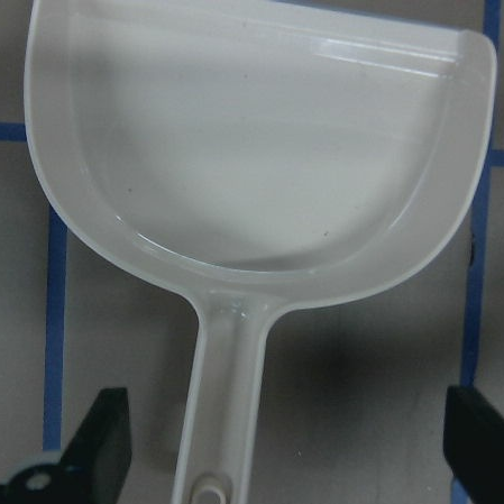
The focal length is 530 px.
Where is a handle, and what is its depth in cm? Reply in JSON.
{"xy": [223, 399], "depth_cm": 23.9}
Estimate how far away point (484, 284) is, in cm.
31.1
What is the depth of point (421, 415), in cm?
31.1
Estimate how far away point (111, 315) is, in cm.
29.4
